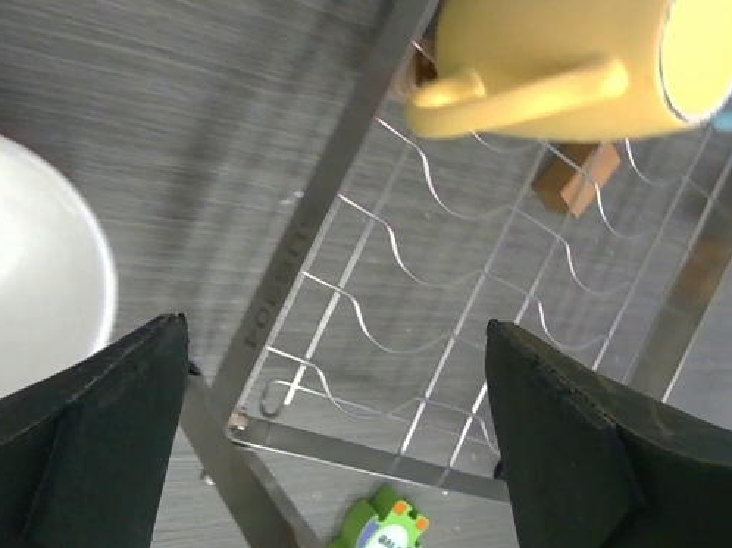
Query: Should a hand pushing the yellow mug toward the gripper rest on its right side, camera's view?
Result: yes
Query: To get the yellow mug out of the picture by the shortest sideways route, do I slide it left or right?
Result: right
